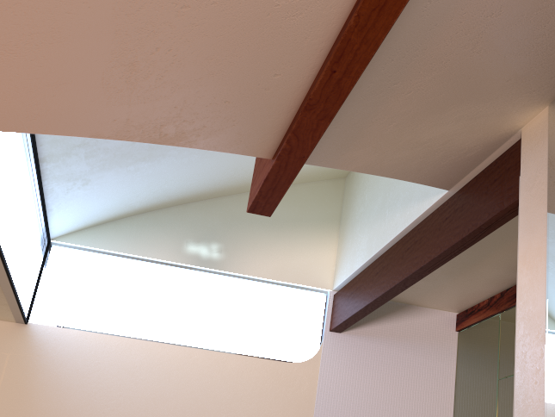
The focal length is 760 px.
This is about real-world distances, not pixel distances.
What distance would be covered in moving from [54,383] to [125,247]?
106 cm

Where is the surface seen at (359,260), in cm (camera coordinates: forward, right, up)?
(518, 56, -36)

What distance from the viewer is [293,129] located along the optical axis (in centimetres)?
247

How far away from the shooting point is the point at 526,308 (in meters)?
2.78

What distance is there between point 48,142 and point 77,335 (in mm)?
1636

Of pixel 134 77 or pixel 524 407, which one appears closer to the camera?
pixel 134 77

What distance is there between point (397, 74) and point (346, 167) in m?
0.75

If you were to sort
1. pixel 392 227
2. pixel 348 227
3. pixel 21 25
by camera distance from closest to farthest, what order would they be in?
pixel 21 25, pixel 392 227, pixel 348 227

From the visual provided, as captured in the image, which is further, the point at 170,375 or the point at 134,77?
the point at 170,375

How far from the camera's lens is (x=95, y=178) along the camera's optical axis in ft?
15.5

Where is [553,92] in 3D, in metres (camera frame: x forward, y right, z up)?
(2.91, 1.06, 0.44)

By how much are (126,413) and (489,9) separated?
380cm

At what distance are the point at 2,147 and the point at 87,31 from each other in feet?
6.30

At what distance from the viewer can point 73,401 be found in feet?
16.4

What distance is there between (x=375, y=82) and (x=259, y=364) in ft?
10.9

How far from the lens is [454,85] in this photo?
2608mm

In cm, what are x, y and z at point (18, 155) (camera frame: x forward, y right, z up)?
(385, -126, 25)

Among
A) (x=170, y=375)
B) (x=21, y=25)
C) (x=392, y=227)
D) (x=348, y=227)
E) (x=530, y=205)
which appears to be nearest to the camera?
(x=21, y=25)

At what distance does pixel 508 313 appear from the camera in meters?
5.06

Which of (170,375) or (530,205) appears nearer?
(530,205)

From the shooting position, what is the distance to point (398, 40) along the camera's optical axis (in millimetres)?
2185

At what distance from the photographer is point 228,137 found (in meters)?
2.47

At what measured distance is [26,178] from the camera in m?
4.21
